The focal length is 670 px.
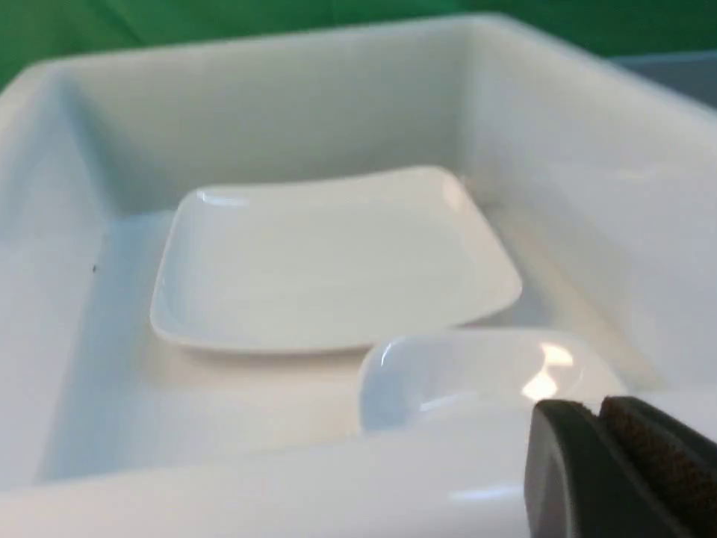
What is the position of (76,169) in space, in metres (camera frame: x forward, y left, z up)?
(0.527, 0.223, 0.079)

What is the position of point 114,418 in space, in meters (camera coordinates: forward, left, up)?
(0.378, 0.139, -0.086)

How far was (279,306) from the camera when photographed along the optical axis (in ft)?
1.543

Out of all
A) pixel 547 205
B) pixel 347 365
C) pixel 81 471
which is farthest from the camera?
pixel 547 205

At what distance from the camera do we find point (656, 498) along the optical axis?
9.1 cm

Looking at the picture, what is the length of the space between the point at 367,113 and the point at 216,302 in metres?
0.226

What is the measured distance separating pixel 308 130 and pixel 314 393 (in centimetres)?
28.0

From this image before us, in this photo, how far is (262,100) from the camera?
1.871 feet

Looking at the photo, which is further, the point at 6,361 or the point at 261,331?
the point at 261,331

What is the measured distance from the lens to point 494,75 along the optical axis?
1.842ft

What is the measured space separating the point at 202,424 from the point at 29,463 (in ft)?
0.298

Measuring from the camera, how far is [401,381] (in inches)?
15.38

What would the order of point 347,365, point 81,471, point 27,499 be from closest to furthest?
point 27,499 → point 81,471 → point 347,365

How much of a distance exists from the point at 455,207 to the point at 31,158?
0.331m

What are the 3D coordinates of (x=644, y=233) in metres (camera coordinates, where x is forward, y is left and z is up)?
(0.393, -0.162, 0.020)

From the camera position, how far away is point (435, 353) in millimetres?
401

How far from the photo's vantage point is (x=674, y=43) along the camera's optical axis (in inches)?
25.81

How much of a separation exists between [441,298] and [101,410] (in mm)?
233

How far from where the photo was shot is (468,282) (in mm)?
488

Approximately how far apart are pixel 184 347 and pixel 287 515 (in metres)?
0.303

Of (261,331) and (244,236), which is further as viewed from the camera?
(244,236)

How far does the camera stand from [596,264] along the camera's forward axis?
444 millimetres

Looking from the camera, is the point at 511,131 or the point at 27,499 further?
the point at 511,131
